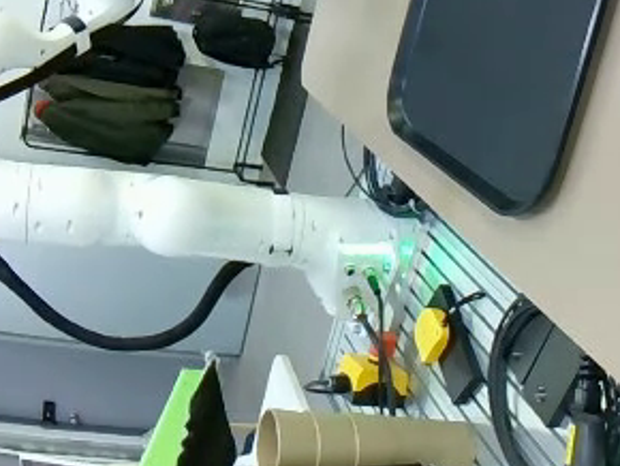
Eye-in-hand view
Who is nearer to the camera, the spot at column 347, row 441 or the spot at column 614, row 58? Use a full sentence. Looking at the spot at column 347, row 441 and the spot at column 614, row 58, what sits nearer the lens is the spot at column 614, row 58.
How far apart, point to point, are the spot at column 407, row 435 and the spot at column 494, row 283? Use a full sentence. From the spot at column 407, row 435 to the spot at column 494, row 283 it is 205 mm.
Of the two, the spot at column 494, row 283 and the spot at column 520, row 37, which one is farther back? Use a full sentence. Between the spot at column 520, row 37 and the spot at column 494, row 283, the one that lies farther from the camera is the spot at column 494, row 283.
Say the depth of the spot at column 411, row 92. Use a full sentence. The camera depth at the spot at column 411, row 92 is 817 mm.
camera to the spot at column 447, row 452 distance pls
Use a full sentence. The camera sees the spot at column 447, row 452 at a depth of 880 mm.
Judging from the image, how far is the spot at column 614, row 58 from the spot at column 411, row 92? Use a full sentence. Measured point to point, the spot at column 614, row 58 and the spot at column 411, row 92 are 335 mm apart.
